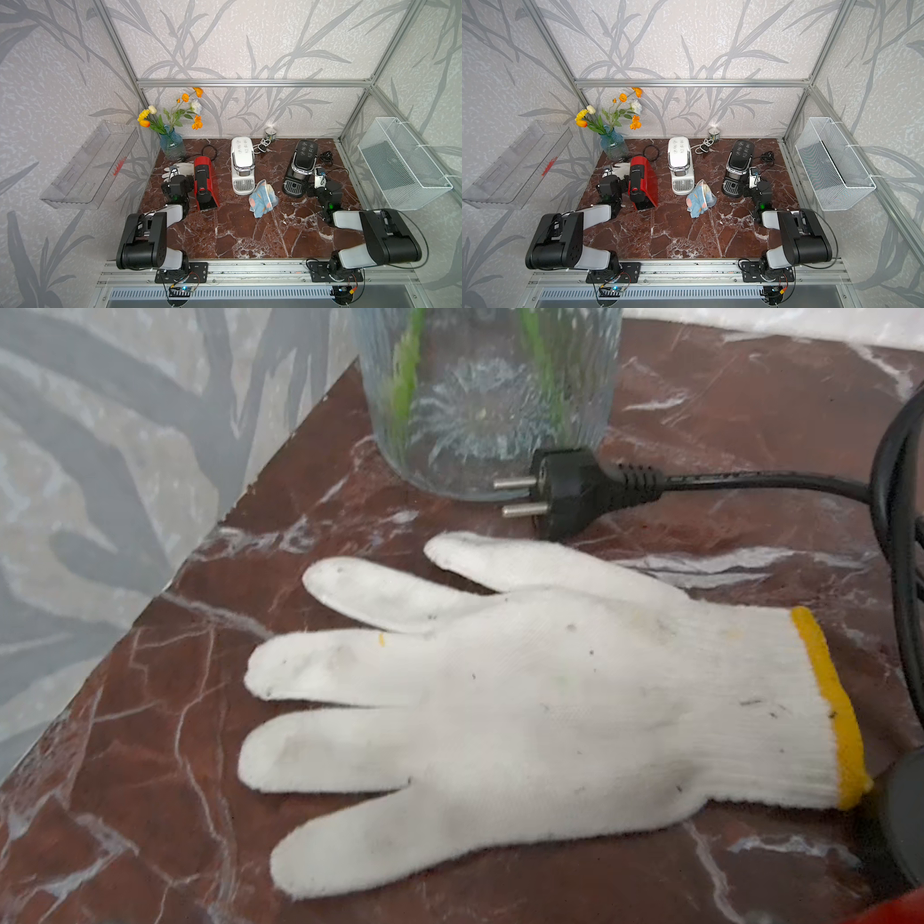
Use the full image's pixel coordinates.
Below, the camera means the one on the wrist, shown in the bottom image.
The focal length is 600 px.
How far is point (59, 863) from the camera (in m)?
0.203
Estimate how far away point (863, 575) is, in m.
0.242
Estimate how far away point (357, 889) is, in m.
0.185
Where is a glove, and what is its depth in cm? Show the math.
Location: (525, 708)
Opposite edges: (245, 739), (825, 640)
Size in pixels = √((825 − 245)² + (739 − 640)²) = 588 px
Real size ≈ 21.0 cm
Distance = focal length × real size / size in pixels = 600 × 21.0 / 588 = 21.4 cm
